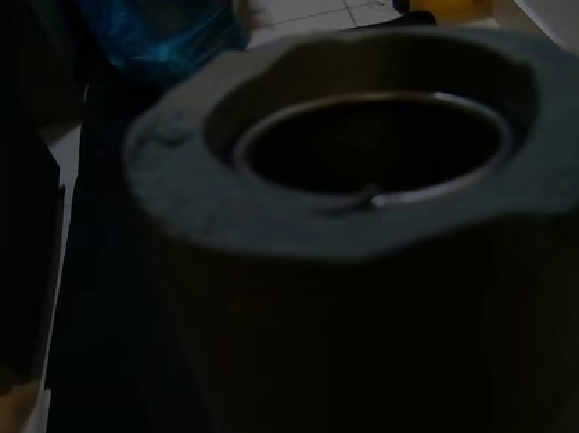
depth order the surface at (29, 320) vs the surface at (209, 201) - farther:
The surface at (29, 320).
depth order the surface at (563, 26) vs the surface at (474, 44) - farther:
The surface at (563, 26).
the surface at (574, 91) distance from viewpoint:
2.7in.
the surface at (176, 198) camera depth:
2.5in.
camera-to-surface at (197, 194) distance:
2.5in.
